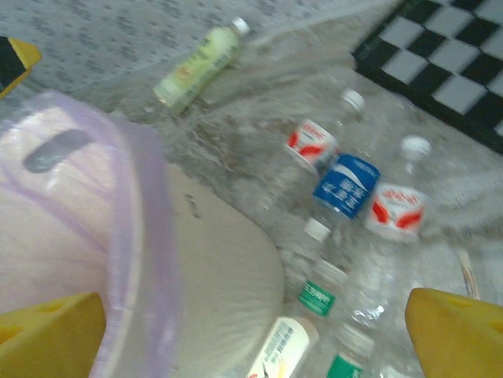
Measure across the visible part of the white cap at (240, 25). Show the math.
Physical size: about 3.5 cm
Edges: (236, 17), (245, 34)
Apparent size = sqrt((245 - 236)^2 + (34 - 17)^2) = 19 px
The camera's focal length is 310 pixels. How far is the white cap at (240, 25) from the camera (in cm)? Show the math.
Depth = focal length * physical size / apparent size = 310 * 3.5 / 19 = 57.1 cm
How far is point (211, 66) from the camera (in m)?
0.57
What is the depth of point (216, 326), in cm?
25.3
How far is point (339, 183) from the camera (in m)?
0.38
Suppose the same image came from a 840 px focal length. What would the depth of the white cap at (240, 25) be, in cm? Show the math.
Depth = focal length * physical size / apparent size = 840 * 3.5 / 19 = 154.7 cm
